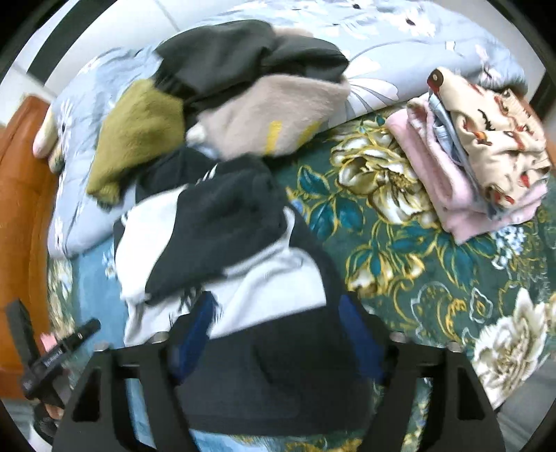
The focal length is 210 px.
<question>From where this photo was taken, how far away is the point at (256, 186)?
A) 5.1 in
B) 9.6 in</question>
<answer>B</answer>
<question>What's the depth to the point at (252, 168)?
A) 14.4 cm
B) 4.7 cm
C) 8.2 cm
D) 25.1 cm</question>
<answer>D</answer>
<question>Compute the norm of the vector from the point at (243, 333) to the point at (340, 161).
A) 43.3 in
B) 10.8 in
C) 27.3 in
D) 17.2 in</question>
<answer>B</answer>
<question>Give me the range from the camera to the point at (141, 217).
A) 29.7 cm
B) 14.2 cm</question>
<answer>A</answer>
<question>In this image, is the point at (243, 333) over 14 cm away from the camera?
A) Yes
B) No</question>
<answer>A</answer>
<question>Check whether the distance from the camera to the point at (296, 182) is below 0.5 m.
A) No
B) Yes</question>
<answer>B</answer>
